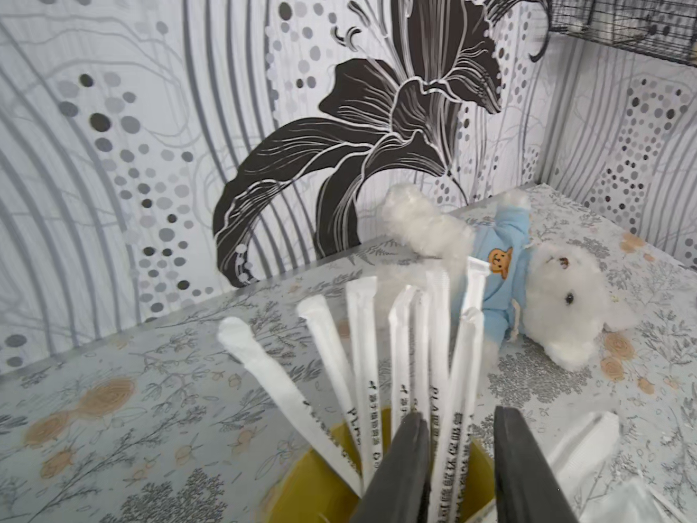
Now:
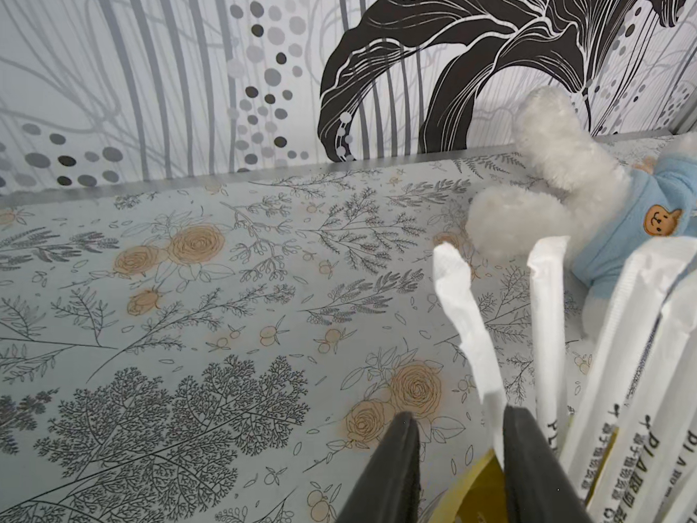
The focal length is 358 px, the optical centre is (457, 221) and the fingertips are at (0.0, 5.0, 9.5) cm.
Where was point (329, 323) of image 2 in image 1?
[241, 426]
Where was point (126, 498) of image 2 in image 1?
out of view
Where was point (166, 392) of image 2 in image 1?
out of view
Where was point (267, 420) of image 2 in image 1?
out of view
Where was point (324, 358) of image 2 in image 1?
[238, 458]
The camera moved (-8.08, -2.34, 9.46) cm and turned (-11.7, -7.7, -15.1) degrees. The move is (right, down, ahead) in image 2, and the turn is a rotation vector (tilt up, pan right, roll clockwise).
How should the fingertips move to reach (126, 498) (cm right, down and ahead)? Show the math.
In image 1: out of view, so can't triangulate
Estimated depth ≈ 20.3 cm
Right of the camera ≈ -18.9 cm
Down from the camera ≈ 14.7 cm
From the fingertips = (right, down, depth) - fingertips = (-18.9, 14.7, 20.3) - (0.0, 5.0, 9.5) = (-18.9, 9.7, 10.8) cm
Would closing now pinch that exact spot? no
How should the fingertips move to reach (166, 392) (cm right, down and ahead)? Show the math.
In image 1: out of view, so can't triangulate
Estimated depth ≈ 23.8 cm
Right of the camera ≈ -19.4 cm
Down from the camera ≈ 10.6 cm
From the fingertips = (right, down, depth) - fingertips = (-19.4, 10.6, 23.8) - (0.0, 5.0, 9.5) = (-19.4, 5.6, 14.3) cm
Would closing now pinch that exact spot? no
